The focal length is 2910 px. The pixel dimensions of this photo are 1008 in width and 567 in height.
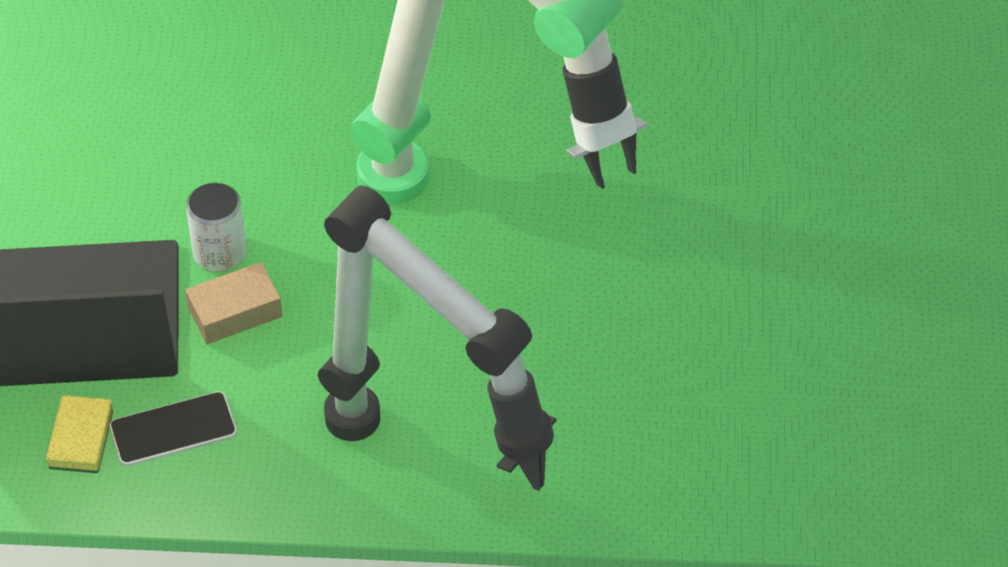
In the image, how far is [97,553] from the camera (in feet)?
15.623

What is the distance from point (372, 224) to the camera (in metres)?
3.448

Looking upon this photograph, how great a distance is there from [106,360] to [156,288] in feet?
0.546

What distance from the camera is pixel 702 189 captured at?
4.068 meters

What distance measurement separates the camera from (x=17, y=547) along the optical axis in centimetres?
476.9

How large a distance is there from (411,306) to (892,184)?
70.2 centimetres

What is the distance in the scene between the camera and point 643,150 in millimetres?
4112

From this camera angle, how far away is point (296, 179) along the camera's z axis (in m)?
4.083

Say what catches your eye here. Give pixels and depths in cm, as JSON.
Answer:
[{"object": "sponge", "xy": [79, 434], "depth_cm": 378.5}, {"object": "can", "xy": [216, 227], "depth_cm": 390.1}]

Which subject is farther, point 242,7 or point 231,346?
point 242,7

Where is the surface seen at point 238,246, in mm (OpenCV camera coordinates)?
(-361, -51, 3956)

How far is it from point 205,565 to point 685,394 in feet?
3.923

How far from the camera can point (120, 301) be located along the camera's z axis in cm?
369.5

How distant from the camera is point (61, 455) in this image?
12.350 ft

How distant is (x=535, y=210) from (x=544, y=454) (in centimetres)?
54.3

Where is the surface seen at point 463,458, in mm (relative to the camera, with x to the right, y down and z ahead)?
(-53, 228, 3789)
